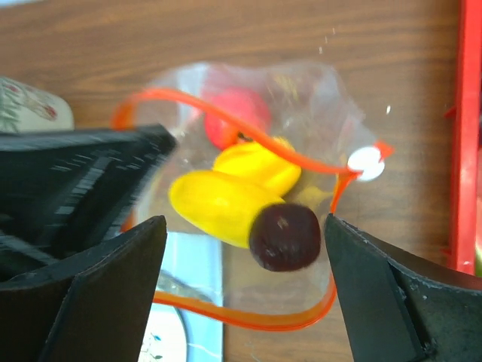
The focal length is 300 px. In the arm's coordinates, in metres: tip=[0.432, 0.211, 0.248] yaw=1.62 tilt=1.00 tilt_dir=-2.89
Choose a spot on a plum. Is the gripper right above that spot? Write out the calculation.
Plum: pixel (285, 234)
Where the gripper would land: (272, 218)
Gap right in the picture: about 0.009 m
Gap up in the picture: about -0.010 m
Picture right, in the arm's axes = (cos(yaw), sin(yaw)) = (cos(1.62), sin(1.62)) = (-0.049, 0.999)
Picture up, in the arm's axes = (-sin(yaw), cos(yaw)) = (-0.999, -0.049)
Move = gap right * picture right + gap up * picture up = 0.009 * (-0.049, 0.999) + (-0.010) * (-0.999, -0.049) = (0.010, 0.009) m
Goal = tip + move = (0.432, 0.211) + (0.010, 0.009) = (0.442, 0.220) m
Length of the move = sqrt(0.010^2 + 0.009^2) = 0.013 m
Lined up (within 0.02 m)? 0.013 < 0.02, so yes
